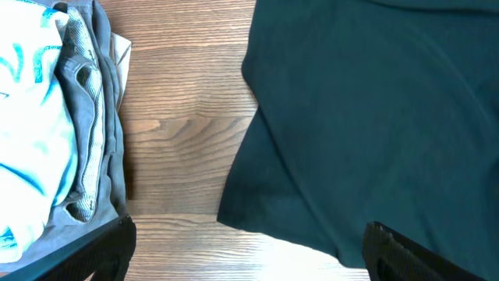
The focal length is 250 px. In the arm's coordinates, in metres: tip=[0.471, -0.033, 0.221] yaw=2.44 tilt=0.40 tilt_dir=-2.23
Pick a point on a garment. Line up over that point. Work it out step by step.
Garment: at (369, 147)
Spot straight below the gripper: (252, 157)
Gap right in the image ≈ 0.146 m
Gap up in the image ≈ 0.013 m
Image right, in the arm's axes = (cos(yaw), sin(yaw)) = (cos(2.44), sin(2.44)) = (-0.764, 0.645)
Image up, in the arm's axes = (-sin(yaw), cos(yaw)) = (-0.645, -0.764)
Move = gap right × image right + gap up × image up = 0.146 × (-0.764, 0.645) + 0.013 × (-0.645, -0.764) = (-0.120, 0.084) m
Target = tip + move = (0.471, -0.033) + (-0.120, 0.084) = (0.351, 0.051) m
Length of the move = √((-0.120)² + 0.084²) = 0.146 m
Lined up before the move (within 0.02 m)? 0.146 ≥ 0.02, so no
